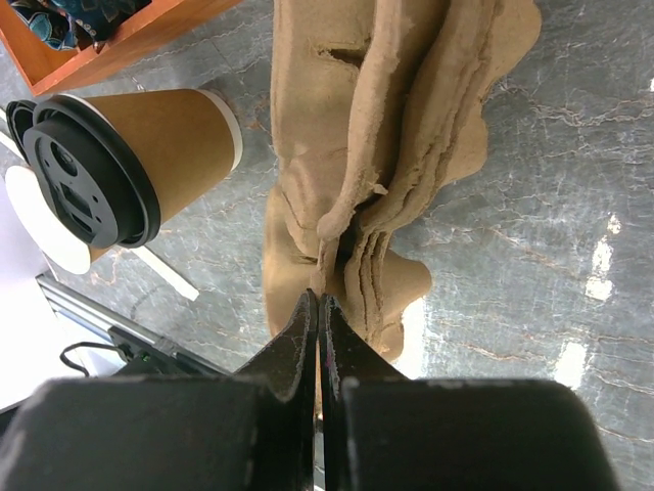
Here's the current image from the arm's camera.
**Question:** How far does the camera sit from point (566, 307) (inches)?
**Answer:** About 8.4 in.

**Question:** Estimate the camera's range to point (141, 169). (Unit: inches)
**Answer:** Point (141, 169) sits about 7.9 in away.

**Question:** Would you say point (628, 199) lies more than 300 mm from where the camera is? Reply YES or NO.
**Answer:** NO.

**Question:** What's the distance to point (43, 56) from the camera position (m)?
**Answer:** Depth: 0.298 m.

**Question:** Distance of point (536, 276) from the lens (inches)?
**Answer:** About 8.4 in.

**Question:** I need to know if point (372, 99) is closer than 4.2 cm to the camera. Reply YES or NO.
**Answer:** NO.

